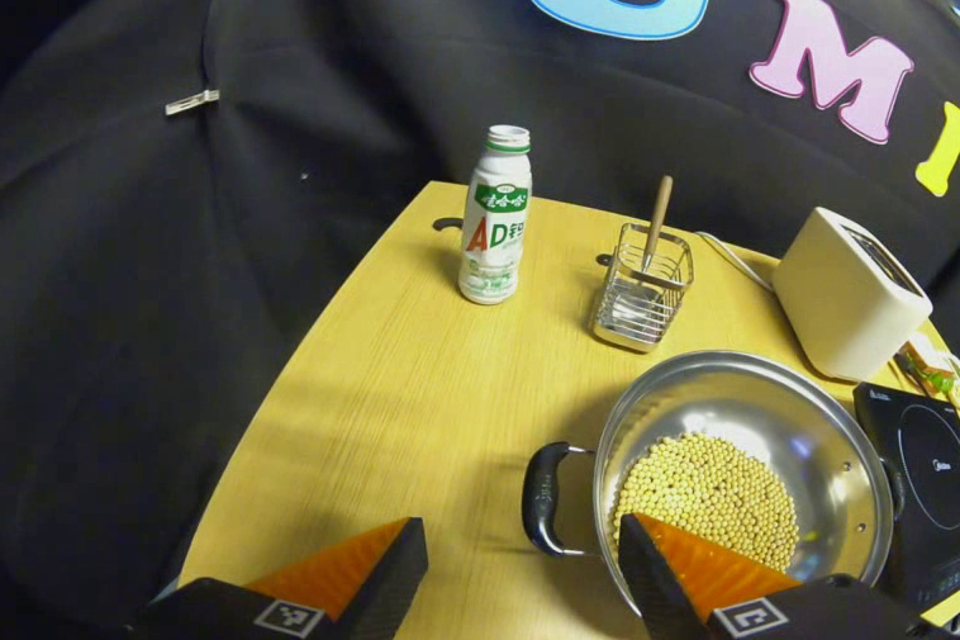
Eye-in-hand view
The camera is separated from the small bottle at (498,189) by 32cm.
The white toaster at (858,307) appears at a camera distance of 36cm.
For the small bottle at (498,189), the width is 5cm.
